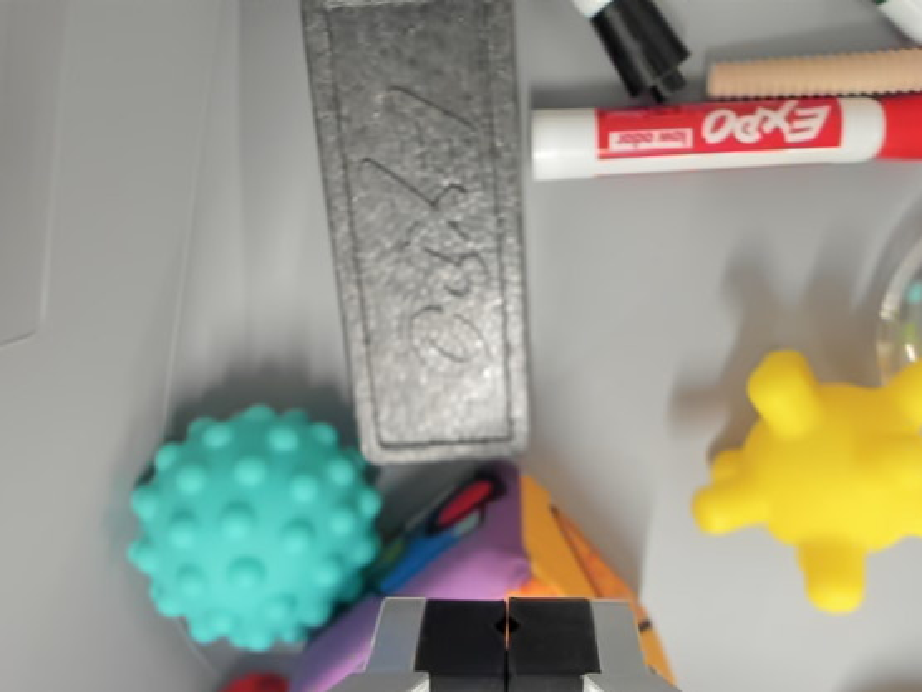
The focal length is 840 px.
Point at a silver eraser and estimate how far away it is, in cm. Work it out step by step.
Location: (413, 75)
Edge pixels: (332, 233), (519, 221)
Span in pixels = sqrt((519 - 332)^2 + (233 - 221)^2) = 187 px
Physical span ≈ 4.9 cm
Depth = focal length * physical span / span in pixels = 840 * 4.9 / 187 = 22.0 cm
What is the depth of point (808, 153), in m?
0.228
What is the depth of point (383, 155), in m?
0.213
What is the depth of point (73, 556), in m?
0.217
